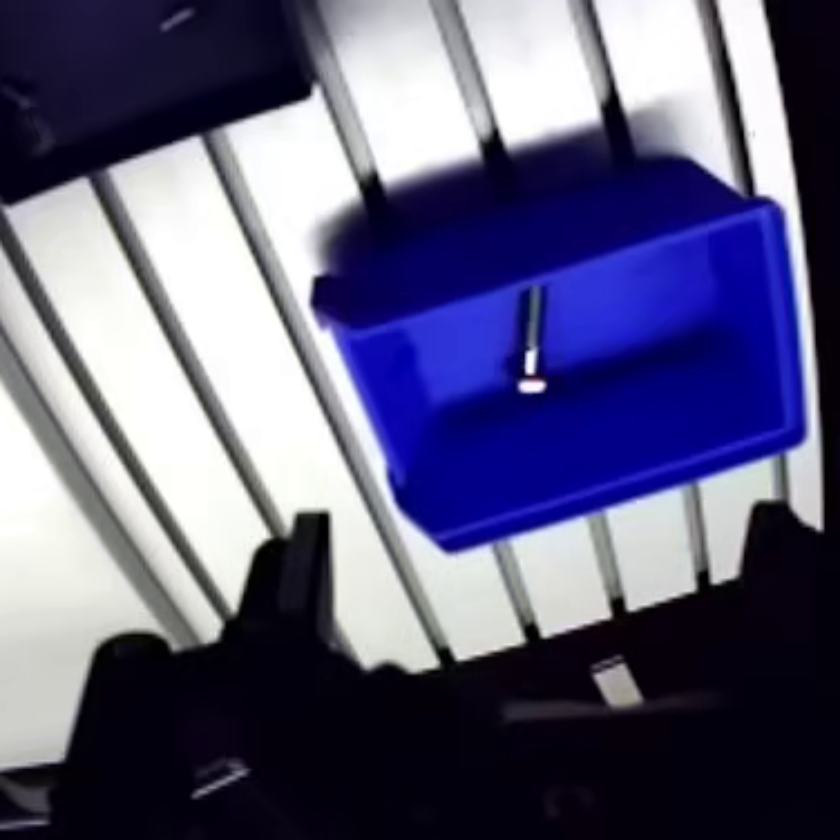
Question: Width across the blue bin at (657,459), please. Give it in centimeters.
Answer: Around 11.9 centimeters across.

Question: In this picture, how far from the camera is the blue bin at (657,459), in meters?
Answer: 0.323 meters.

